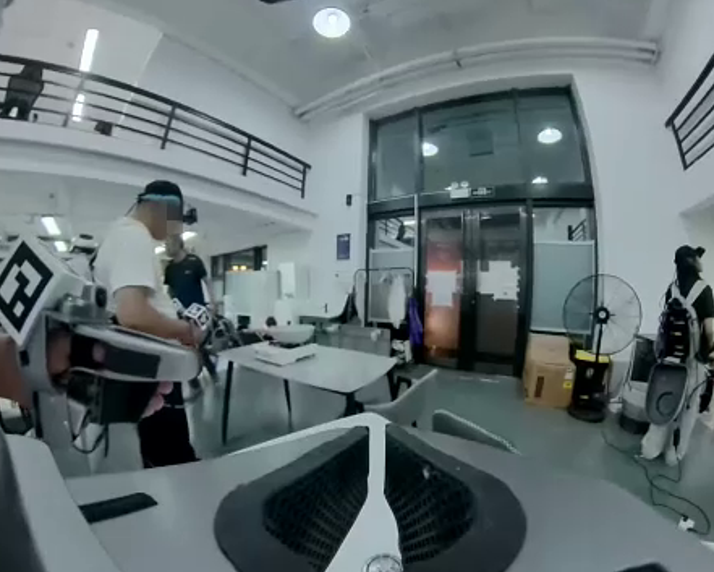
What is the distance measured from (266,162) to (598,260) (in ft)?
16.608

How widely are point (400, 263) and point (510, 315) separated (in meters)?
1.792

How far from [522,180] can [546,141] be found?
732 mm

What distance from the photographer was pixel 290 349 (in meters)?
1.501

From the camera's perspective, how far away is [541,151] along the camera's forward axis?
2.697m

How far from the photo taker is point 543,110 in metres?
2.636

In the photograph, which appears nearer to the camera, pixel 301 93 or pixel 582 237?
pixel 582 237

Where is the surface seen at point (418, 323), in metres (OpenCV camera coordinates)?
(0.895, 0.537, 3.447)

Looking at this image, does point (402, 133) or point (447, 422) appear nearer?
point (447, 422)

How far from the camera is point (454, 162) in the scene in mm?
3399

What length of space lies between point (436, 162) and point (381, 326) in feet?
8.991

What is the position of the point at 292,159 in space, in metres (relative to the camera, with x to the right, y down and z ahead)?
(-1.218, -2.362, 4.307)

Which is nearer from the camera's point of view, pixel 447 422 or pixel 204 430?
pixel 447 422

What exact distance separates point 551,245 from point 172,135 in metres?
5.123

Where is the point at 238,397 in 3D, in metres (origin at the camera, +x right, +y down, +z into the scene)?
(-1.299, 1.184, 2.363)

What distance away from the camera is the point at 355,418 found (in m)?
0.739

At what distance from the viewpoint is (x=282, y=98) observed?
4.035m

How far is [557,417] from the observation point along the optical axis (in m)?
1.729

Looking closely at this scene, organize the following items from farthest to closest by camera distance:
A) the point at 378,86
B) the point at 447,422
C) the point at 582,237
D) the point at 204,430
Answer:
the point at 378,86 → the point at 582,237 → the point at 204,430 → the point at 447,422

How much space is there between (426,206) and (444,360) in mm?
2364

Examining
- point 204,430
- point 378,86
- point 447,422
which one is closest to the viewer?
point 447,422

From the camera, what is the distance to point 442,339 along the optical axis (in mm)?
3427

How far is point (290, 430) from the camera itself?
1.839 metres
